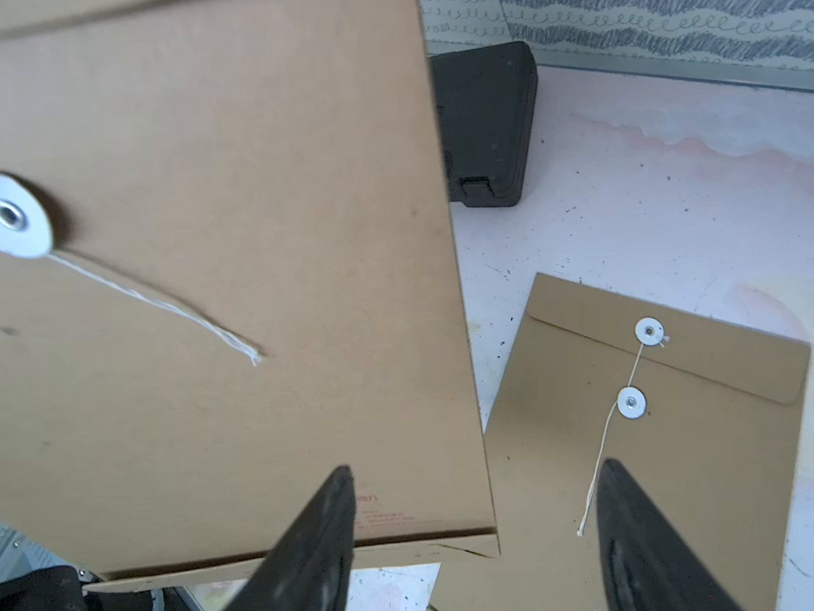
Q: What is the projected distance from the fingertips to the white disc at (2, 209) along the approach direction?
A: about 1.7 inches
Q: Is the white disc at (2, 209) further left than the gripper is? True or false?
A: true
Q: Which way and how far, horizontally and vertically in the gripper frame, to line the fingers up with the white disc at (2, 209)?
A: 5.1 inches left / 1.7 inches up
